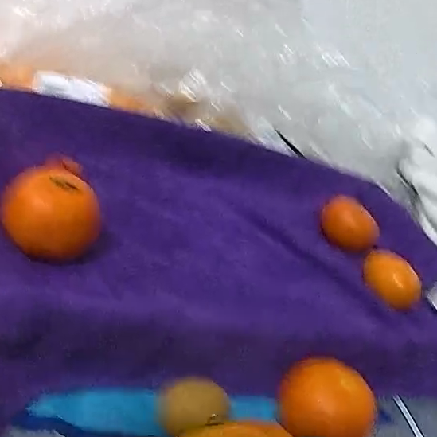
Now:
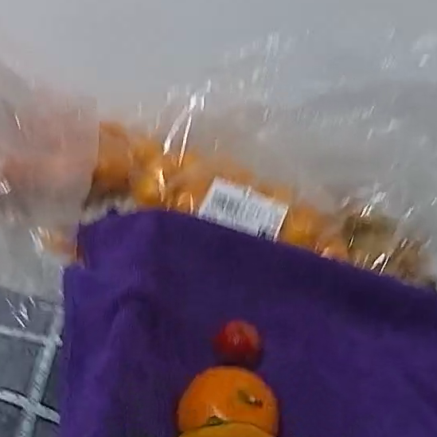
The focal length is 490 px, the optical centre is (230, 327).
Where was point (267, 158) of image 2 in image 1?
[89, 53]
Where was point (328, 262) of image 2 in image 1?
[149, 120]
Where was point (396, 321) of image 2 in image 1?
[221, 168]
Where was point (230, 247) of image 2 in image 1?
[53, 111]
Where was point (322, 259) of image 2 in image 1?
[144, 117]
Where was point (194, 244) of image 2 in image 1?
[20, 109]
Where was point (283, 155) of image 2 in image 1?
[104, 50]
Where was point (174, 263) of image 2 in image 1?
[2, 123]
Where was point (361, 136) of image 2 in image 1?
[177, 28]
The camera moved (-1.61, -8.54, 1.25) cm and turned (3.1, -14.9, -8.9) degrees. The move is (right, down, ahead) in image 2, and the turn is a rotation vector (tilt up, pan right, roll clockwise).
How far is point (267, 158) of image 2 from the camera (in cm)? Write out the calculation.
Match in image 1: (89, 53)
Lens distortion: too large to triangulate
Depth ≈ 36.2 cm
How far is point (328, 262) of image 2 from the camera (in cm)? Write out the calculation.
Match in image 1: (149, 120)
Lens distortion: too large to triangulate
Depth ≈ 30.5 cm
